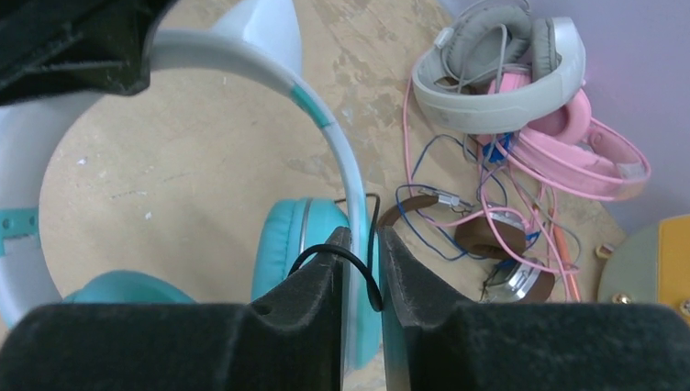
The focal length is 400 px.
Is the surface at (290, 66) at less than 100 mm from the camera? nope
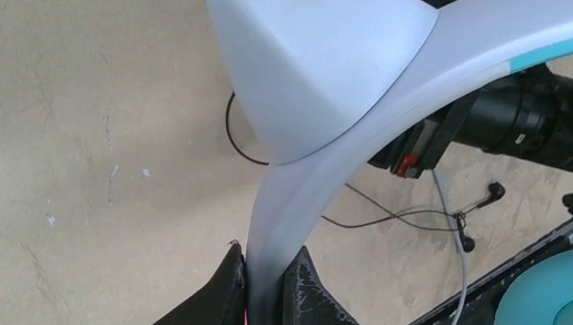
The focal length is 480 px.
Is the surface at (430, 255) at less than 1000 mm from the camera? yep
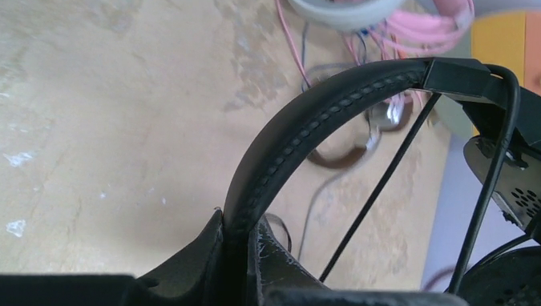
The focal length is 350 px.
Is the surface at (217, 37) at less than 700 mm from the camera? yep
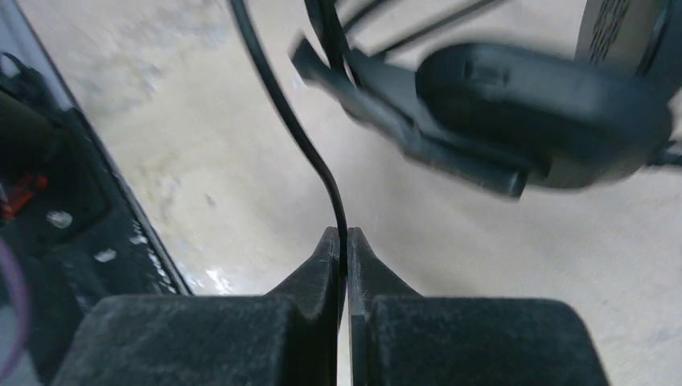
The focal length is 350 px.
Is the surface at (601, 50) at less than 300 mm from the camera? yep
